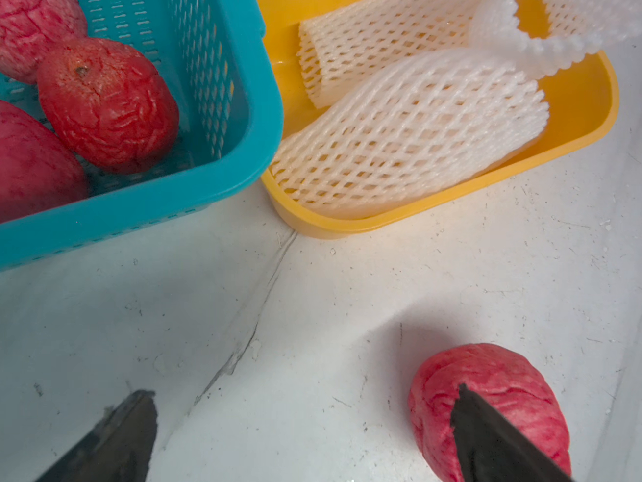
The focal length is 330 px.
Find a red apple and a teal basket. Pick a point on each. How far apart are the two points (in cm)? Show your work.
Red apple: at (110, 107), depth ≈ 16.9 cm
Teal basket: at (201, 48), depth ≈ 18.2 cm
Difference across the image ≈ 5.5 cm
Depth difference = 18.2 − 16.9 = 1.3 cm
Total distance = √(difference across the image² + depth difference²) = √(5.5² + 1.3²) = 5.7 cm
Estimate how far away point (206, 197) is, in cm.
11.8
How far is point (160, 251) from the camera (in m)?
0.212
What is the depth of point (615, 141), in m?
0.287
